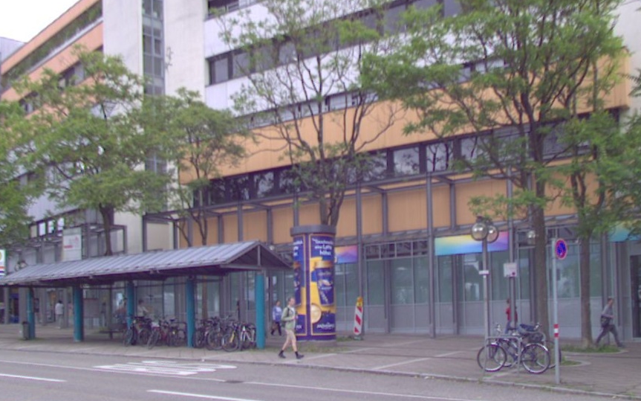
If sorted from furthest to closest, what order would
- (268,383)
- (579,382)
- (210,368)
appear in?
(210,368), (268,383), (579,382)

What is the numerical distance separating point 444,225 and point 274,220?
9.38 metres

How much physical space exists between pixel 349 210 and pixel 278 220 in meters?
4.22

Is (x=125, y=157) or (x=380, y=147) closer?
(x=380, y=147)

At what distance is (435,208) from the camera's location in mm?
32499

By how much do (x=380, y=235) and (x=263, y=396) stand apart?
2034 cm

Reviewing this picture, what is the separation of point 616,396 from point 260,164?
88.2ft

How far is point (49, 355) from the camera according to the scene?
87.6 feet

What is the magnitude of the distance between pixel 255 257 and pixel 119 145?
10.3 metres

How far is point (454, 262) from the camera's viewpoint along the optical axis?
103 feet

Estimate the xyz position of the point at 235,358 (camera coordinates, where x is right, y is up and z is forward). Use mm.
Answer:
(-2713, -4907, 23429)

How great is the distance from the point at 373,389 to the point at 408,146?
1946cm

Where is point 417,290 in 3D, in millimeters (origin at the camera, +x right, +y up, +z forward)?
(4317, -3897, 32713)

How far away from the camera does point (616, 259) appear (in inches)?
1105

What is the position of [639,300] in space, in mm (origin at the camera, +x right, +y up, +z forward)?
(12886, -3912, 29790)

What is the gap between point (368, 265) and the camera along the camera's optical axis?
34204mm

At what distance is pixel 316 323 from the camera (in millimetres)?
24763

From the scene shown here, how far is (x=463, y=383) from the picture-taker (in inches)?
647

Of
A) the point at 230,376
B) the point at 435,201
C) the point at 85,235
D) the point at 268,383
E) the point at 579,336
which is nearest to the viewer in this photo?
the point at 268,383

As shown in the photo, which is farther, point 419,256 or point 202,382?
point 419,256

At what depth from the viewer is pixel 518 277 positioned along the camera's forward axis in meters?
27.2

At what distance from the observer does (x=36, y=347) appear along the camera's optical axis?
2986cm

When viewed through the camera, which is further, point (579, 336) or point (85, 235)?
point (85, 235)
